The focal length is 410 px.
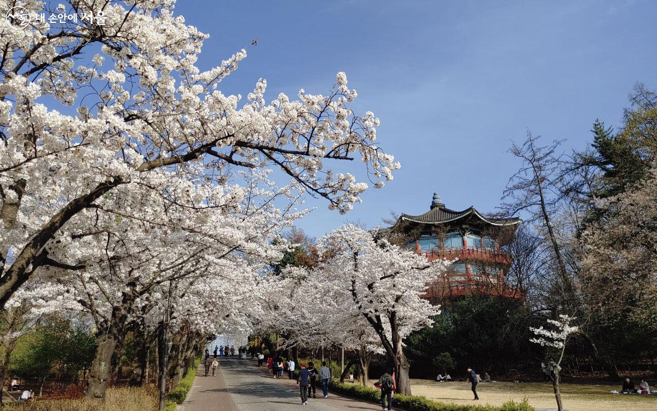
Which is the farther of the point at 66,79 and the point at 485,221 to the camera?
the point at 485,221

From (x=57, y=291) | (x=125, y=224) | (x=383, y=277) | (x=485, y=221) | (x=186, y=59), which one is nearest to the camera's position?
(x=186, y=59)

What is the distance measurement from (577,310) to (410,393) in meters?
13.5

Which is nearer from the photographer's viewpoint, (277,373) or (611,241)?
(611,241)

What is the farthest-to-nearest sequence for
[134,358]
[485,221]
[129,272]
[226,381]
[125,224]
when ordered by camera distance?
1. [485,221]
2. [226,381]
3. [134,358]
4. [129,272]
5. [125,224]

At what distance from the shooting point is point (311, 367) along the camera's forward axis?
67.4 feet

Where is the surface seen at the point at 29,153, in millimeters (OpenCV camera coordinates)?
(-3549, -615, 4914)

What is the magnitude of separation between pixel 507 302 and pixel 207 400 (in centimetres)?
2216

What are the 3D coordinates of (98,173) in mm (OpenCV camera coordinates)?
(-2694, -375, 4840)

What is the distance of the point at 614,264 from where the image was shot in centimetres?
1862

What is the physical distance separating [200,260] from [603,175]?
2828cm

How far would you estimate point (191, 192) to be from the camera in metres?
5.66

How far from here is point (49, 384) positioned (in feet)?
96.8

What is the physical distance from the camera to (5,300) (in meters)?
5.17

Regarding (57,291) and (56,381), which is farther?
(56,381)

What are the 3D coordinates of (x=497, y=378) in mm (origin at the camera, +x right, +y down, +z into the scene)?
(12242, 12519, 29875)

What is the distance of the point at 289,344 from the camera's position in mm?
32344

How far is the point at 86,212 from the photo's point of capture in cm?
744

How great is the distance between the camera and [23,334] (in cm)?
1833

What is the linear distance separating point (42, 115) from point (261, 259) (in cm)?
1088

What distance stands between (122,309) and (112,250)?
7.68ft

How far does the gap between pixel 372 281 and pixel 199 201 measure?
522 inches

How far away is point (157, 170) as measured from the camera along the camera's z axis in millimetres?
6434
